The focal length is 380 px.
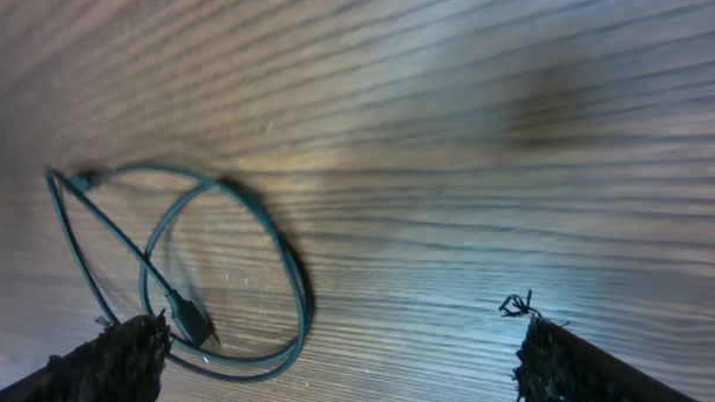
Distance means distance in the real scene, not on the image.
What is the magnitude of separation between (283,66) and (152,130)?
86 millimetres

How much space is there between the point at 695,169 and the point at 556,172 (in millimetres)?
39

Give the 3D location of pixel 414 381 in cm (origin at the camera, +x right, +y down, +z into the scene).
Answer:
(2.8, 8.9, 18.8)

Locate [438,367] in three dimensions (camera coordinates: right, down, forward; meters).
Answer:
(0.038, 0.078, 0.180)

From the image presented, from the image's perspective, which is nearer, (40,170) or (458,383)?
(458,383)

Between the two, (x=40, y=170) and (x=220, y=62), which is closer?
(x=220, y=62)

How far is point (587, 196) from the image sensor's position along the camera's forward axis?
13.3 cm

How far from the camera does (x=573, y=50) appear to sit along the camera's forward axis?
0.121 m

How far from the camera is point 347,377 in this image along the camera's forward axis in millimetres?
203

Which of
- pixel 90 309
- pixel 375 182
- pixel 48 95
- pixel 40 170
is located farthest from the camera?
pixel 90 309

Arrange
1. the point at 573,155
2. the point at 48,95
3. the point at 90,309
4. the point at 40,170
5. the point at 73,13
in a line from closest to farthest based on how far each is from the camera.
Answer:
the point at 573,155 → the point at 73,13 → the point at 48,95 → the point at 40,170 → the point at 90,309

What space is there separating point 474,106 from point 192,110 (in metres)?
0.130

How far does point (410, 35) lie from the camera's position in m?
0.136

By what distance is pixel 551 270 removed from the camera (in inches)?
5.75

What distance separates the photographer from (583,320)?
0.486ft

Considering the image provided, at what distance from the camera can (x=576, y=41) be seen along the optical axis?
120 mm

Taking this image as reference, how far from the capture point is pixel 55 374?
0.200ft

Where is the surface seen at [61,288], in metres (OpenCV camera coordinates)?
(-0.223, 0.066, 0.279)

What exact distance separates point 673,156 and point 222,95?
0.568 feet

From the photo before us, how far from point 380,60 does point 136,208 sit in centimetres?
16.7

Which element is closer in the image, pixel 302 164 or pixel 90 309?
pixel 302 164

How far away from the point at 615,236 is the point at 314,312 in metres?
0.136

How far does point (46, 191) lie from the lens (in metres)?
0.246
